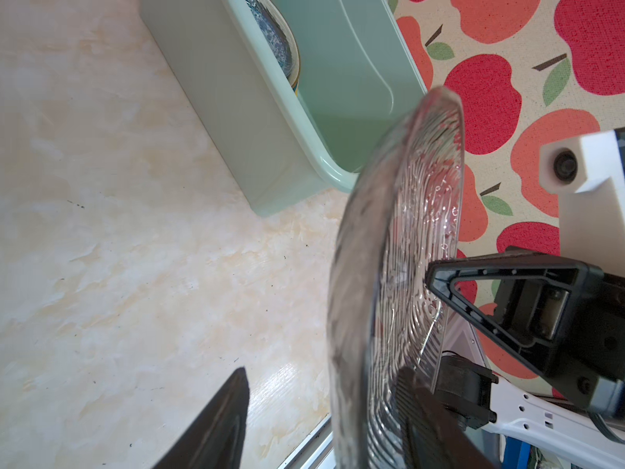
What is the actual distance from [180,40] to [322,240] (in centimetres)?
31.0

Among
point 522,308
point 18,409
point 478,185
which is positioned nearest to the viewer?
point 522,308

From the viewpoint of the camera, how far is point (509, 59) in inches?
18.75

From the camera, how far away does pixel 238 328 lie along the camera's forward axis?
1.111ft

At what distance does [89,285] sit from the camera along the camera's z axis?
0.269m

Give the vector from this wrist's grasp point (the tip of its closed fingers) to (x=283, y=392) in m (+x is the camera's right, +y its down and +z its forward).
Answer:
(-0.042, 0.147, 0.259)

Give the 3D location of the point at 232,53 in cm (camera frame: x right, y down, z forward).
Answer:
(-7.3, -15.6, 24.3)

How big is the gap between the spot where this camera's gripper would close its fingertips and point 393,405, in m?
0.070

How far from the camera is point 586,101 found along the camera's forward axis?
0.418 meters

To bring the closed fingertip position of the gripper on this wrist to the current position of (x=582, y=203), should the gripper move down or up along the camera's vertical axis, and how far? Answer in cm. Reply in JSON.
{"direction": "up", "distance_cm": 6.8}

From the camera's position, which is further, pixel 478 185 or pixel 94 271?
pixel 478 185

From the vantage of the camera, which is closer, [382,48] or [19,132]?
[19,132]

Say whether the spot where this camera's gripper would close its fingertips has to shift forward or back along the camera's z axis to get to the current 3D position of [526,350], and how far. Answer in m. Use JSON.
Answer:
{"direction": "forward", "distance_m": 0.059}

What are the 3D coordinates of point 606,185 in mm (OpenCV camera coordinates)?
(171, -27, 144)

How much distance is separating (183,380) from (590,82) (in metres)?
0.724

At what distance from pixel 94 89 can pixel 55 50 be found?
0.153ft

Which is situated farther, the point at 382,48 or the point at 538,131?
the point at 538,131

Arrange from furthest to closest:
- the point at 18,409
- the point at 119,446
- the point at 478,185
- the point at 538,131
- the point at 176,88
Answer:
the point at 478,185 > the point at 538,131 > the point at 176,88 > the point at 119,446 > the point at 18,409

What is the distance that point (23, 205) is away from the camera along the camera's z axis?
25.5 cm

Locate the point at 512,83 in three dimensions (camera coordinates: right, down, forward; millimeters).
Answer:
(387, -271, 483)

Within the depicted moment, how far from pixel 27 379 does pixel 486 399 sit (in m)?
0.508

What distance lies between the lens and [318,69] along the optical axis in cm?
44.4

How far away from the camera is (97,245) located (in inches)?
10.98

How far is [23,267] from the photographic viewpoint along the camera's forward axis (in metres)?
0.247

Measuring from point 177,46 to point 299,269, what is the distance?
308 mm

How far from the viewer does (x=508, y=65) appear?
48.0cm

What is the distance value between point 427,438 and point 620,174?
18.0 centimetres
